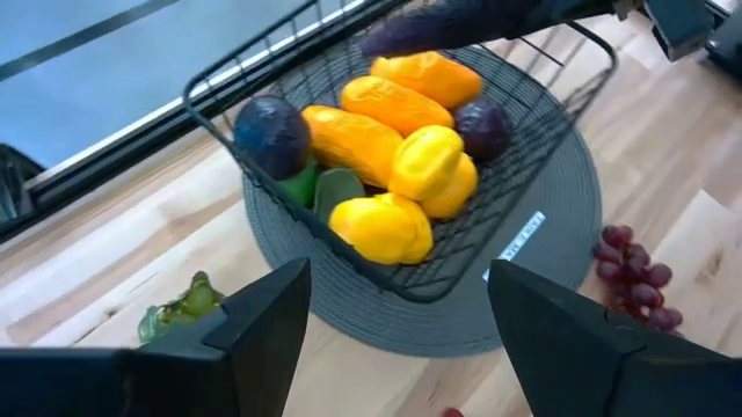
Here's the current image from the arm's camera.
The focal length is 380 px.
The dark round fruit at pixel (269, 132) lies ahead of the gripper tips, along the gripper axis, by 17.7 cm.
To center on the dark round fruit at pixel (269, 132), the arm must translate left.
